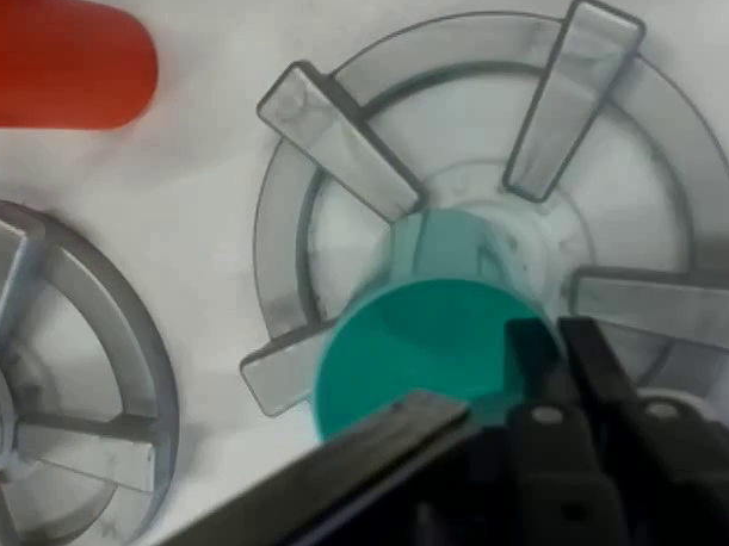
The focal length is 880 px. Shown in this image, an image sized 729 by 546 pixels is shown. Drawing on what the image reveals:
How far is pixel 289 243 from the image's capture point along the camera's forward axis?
0.248m

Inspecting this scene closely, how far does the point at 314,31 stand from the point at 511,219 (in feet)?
0.249

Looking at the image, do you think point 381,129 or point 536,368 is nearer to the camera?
point 536,368

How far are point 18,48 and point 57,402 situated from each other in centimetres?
12.2

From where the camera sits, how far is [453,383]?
0.672ft

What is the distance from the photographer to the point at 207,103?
10.10 inches

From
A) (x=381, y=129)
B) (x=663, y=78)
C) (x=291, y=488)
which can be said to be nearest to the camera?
(x=291, y=488)

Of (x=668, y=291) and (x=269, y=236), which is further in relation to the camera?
(x=269, y=236)

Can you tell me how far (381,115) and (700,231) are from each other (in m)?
0.088

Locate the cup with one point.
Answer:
(420,355)

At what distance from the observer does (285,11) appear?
0.245 m

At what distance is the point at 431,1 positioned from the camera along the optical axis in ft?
0.770

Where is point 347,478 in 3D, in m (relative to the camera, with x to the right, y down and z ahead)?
(-0.002, 0.026, 0.111)

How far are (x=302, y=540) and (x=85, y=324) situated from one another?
0.188 metres

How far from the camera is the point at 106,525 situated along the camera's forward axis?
282 mm

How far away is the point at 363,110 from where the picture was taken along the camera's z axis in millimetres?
233

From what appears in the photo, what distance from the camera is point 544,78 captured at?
20.8cm

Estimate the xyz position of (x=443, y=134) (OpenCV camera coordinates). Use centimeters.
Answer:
(2.1, -3.7, 23.3)
